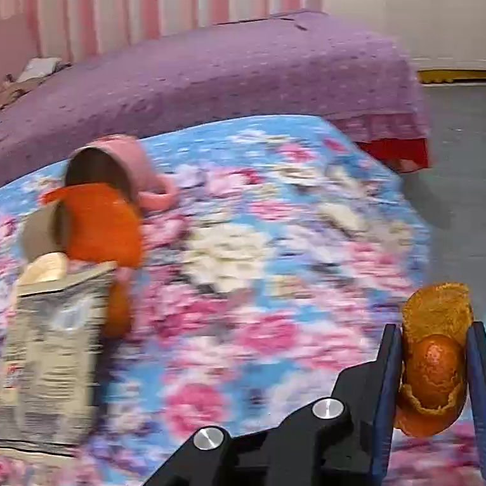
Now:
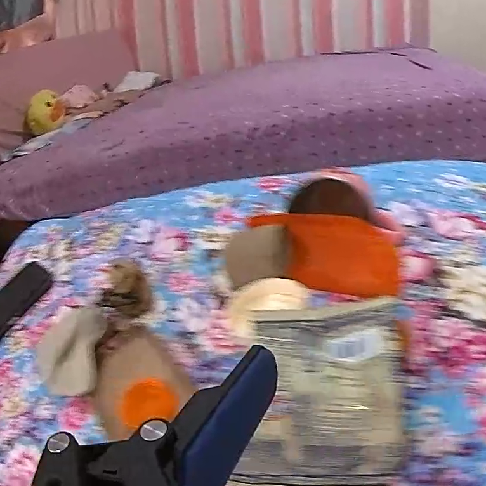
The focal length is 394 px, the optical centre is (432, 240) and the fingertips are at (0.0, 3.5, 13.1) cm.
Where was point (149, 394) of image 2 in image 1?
out of view
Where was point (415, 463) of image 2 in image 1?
[100, 438]
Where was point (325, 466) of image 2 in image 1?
[36, 433]
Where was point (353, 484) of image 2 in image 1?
[51, 452]
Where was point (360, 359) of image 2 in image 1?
[76, 328]
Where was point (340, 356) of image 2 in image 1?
[65, 326]
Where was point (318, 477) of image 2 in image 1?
[32, 443]
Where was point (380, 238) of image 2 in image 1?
[128, 204]
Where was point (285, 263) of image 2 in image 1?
[64, 237]
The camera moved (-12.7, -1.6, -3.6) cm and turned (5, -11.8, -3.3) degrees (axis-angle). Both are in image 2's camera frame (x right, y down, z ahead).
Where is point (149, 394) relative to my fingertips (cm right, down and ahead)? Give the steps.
Same point in image 1: out of view, so can't triangulate
Estimated depth ≈ 18.6 cm
Right of the camera ≈ -17.8 cm
Down from the camera ≈ 9.7 cm
Offset = (right, down, depth) - fingertips = (-17.8, 9.7, 18.6) - (0.0, 3.5, 13.1) = (-17.8, 6.2, 5.5) cm
Between the fingers? no
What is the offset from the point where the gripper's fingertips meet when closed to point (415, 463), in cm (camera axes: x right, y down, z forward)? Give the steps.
Same point in image 1: (100, 438)
Lens distortion: too large to triangulate
Estimated depth ≈ 17.6 cm
Right of the camera ≈ -0.9 cm
Down from the camera ≈ 11.3 cm
Offset = (right, down, depth) - fingertips = (-0.9, 11.3, 17.6) - (0.0, 3.5, 13.1) = (-0.9, 7.8, 4.5) cm
Between the fingers? no
